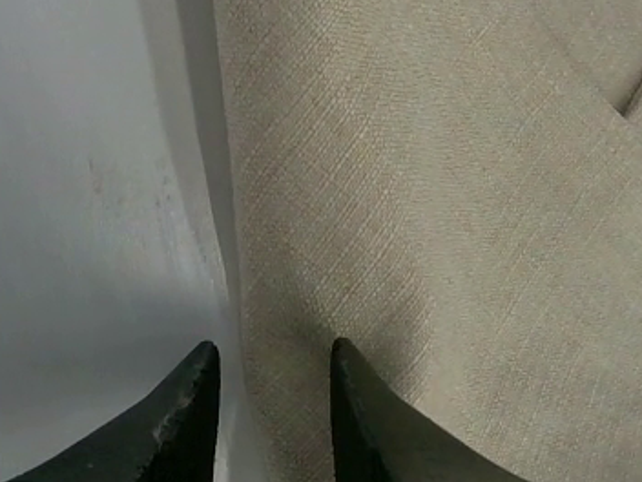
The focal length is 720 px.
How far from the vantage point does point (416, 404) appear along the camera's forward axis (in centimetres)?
16.2

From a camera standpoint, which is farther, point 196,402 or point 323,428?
point 323,428

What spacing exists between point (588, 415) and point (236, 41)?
0.135m

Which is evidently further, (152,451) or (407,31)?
(407,31)

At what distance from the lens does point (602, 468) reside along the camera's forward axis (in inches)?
7.71

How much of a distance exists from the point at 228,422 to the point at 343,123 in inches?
2.64

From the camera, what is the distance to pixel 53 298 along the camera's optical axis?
133 mm

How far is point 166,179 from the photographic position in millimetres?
141

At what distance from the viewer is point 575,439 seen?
0.630 ft

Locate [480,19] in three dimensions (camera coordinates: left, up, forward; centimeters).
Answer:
(-3.6, 5.1, 16.9)

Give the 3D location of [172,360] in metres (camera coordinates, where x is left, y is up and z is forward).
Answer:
(0.031, -0.025, 0.145)

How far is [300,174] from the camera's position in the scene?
0.142m

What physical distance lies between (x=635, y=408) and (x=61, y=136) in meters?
0.165

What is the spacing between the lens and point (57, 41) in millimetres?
130

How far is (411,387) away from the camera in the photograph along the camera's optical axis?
0.525 feet

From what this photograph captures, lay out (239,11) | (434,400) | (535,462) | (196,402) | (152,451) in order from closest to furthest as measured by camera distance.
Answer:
1. (152,451)
2. (196,402)
3. (239,11)
4. (434,400)
5. (535,462)

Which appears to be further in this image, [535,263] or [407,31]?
[535,263]

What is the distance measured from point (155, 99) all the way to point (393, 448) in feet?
0.271

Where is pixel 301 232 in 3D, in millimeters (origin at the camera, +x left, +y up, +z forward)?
(4, 2, 144)

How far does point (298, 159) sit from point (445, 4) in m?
0.052

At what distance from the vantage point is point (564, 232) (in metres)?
0.186

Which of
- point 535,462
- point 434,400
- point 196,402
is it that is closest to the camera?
point 196,402

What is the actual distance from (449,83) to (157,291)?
0.080 meters
